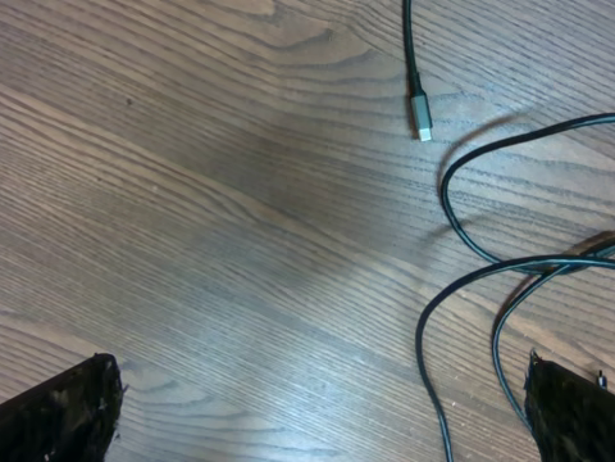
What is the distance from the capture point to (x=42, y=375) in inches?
13.68

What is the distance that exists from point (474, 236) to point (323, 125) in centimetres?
12.9

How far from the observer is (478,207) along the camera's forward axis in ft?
0.911

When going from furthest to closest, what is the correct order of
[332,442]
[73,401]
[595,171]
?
[332,442] > [595,171] > [73,401]

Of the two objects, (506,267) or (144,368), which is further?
(144,368)

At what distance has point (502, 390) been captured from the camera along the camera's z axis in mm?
304

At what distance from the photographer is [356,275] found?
298mm

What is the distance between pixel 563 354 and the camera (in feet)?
0.961

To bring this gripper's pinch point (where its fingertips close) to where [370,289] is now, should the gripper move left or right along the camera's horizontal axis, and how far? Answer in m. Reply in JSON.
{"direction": "right", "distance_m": 0.042}

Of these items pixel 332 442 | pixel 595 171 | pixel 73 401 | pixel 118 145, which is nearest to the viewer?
pixel 73 401

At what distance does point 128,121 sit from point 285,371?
21.4 cm

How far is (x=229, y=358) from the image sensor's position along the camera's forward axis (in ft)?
1.064

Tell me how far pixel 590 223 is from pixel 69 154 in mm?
366

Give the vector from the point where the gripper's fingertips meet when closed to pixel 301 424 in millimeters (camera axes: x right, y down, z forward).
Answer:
(-8, 119, 234)

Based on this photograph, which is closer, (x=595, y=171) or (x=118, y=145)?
(x=595, y=171)

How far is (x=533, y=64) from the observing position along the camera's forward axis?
0.255m

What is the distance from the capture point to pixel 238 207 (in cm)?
29.8

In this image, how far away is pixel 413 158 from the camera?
0.276 metres

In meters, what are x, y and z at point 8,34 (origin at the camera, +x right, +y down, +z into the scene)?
(-0.203, -0.134, 0.291)

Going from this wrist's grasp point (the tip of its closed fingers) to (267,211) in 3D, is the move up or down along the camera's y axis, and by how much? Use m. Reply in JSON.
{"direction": "up", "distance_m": 0.048}

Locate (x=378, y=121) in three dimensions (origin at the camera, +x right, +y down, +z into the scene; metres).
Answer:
(0.047, -0.072, 0.274)

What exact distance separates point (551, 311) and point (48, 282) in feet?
1.234

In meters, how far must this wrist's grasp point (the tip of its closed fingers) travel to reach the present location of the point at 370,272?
0.206

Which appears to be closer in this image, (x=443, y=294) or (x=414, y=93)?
(x=414, y=93)

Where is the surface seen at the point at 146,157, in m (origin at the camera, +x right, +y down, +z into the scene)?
(-0.112, -0.052, 0.298)

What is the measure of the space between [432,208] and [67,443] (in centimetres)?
24.6

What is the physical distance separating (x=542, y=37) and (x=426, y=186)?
0.380ft
